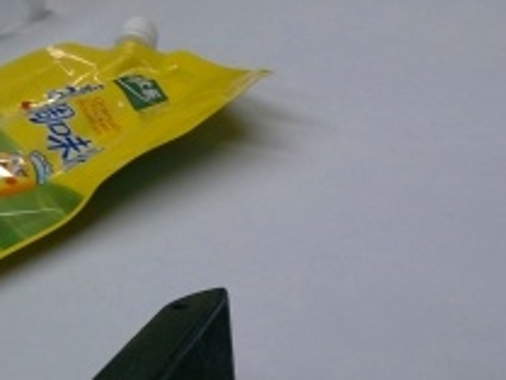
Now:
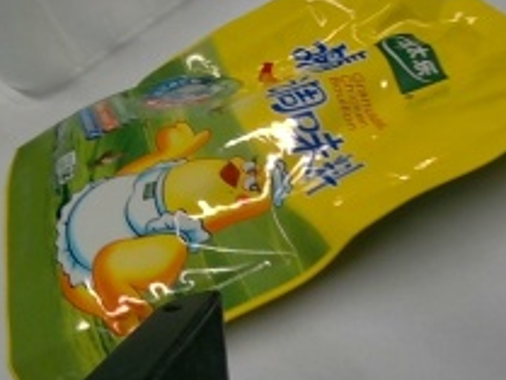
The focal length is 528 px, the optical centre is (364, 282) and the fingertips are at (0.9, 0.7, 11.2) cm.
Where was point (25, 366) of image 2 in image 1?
out of view
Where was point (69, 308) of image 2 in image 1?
out of view
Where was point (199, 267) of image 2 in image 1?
out of view
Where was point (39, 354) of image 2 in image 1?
out of view
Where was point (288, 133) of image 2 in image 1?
[45, 137]
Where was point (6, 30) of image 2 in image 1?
out of view
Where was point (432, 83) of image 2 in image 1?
[157, 103]
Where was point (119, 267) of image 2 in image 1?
out of view
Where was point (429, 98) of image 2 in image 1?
[155, 111]
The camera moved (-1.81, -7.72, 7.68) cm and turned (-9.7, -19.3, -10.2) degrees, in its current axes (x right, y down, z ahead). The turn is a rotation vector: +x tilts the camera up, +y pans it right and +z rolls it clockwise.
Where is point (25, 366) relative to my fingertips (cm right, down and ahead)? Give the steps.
Match in image 1: out of view, so can't triangulate
Estimated depth: about 15.7 cm
Right of the camera = (x - centre x) * depth / focal length = (25 - 364) * 15.7 / 528 = -10.1 cm
Down from the camera = (y - centre y) * depth / focal length = (366 - 282) * 15.7 / 528 = 2.5 cm
From the fingertips = (right, down, depth) - fingertips = (-10.1, 2.5, 15.7) - (0.9, 0.7, 11.2) = (-11.0, 1.8, 4.5) cm
Would closing now pinch that exact spot? no
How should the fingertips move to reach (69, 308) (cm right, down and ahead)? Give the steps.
Match in image 1: out of view, so can't triangulate
Estimated depth: about 16.0 cm
Right of the camera = (x - centre x) * depth / focal length = (69 - 364) * 16.0 / 528 = -8.9 cm
Down from the camera = (y - centre y) * depth / focal length = (308 - 282) * 16.0 / 528 = 0.8 cm
From the fingertips = (right, down, depth) - fingertips = (-8.9, 0.8, 16.0) - (0.9, 0.7, 11.2) = (-9.8, 0.1, 4.8) cm
Would closing now pinch that exact spot? no
